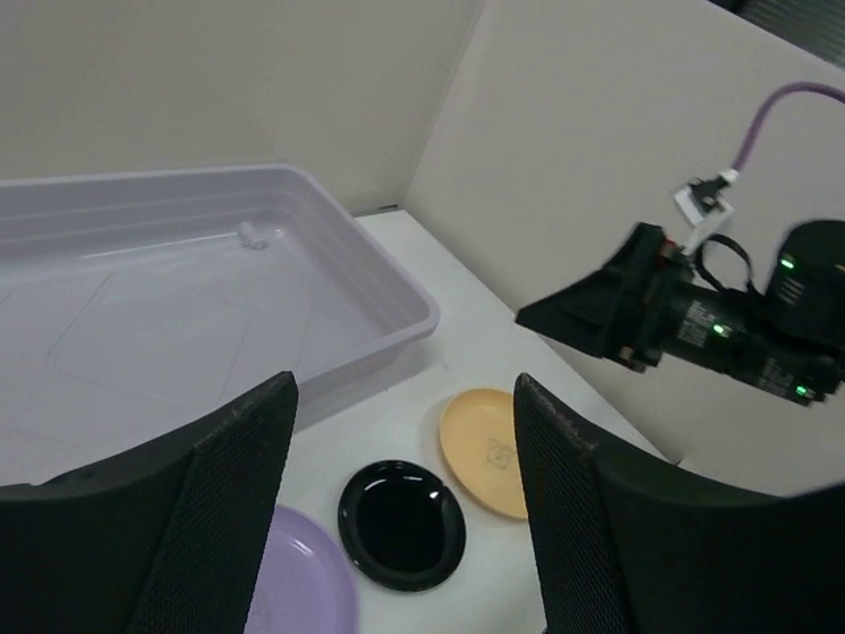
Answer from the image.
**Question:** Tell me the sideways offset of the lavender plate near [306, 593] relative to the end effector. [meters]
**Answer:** Left: 0.105 m

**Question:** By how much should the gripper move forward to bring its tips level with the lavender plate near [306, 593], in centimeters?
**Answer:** 2.9 cm

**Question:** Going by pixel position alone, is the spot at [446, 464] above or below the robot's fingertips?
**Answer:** Below

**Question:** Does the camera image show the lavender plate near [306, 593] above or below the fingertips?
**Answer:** Below

